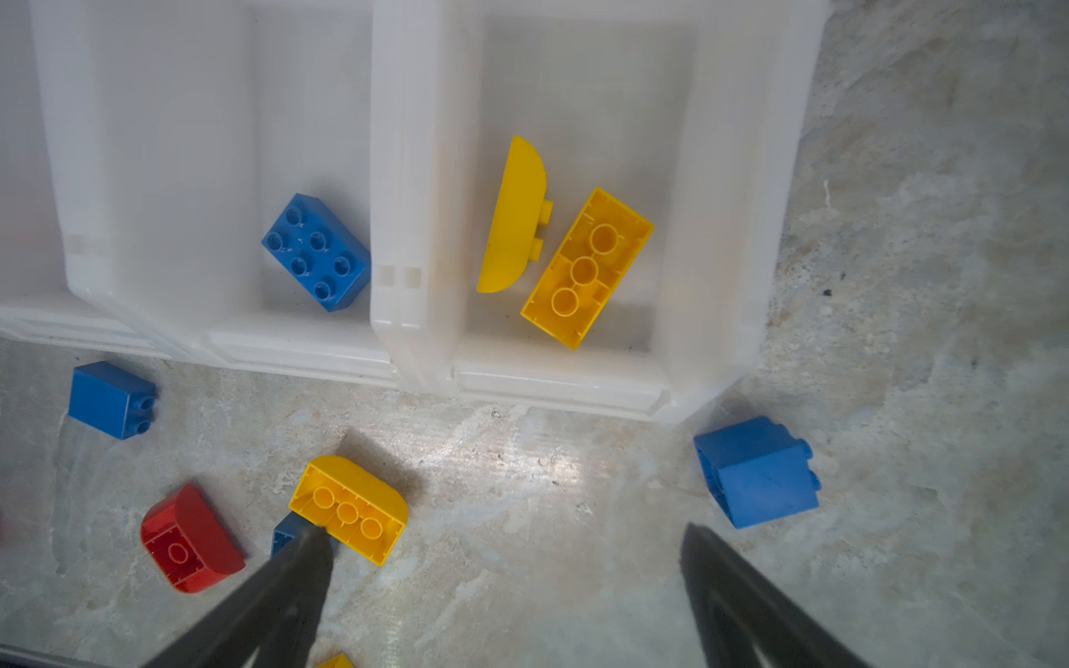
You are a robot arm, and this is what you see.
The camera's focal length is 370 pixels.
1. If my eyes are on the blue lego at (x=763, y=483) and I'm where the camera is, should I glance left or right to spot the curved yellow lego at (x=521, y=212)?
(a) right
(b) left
b
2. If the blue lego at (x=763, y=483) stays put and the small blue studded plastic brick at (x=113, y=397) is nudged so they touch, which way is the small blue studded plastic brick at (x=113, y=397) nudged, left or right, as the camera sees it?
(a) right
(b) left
a
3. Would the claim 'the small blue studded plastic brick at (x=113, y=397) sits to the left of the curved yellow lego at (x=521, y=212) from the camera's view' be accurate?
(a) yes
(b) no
a
